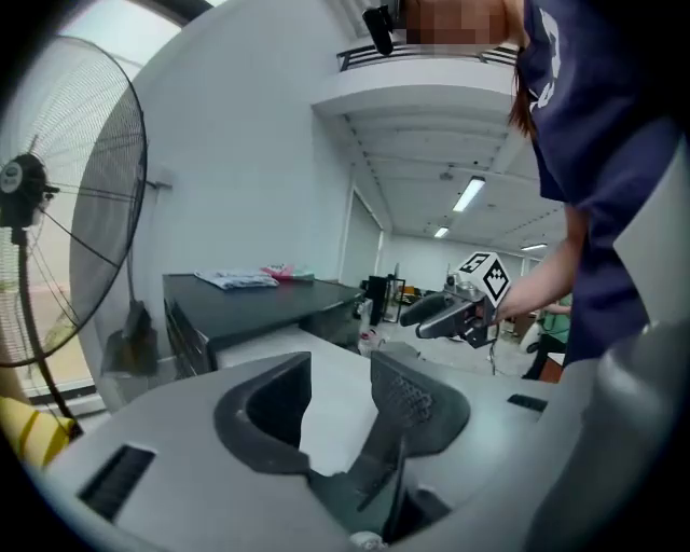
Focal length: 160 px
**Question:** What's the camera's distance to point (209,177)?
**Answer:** 654 millimeters.

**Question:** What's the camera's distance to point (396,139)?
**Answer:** 1855 millimeters.

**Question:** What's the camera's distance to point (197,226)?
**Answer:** 666 millimeters.

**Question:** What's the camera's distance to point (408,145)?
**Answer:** 1904 millimeters.

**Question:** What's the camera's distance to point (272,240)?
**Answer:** 1202 millimeters.

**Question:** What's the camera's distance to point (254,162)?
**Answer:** 887 millimeters.

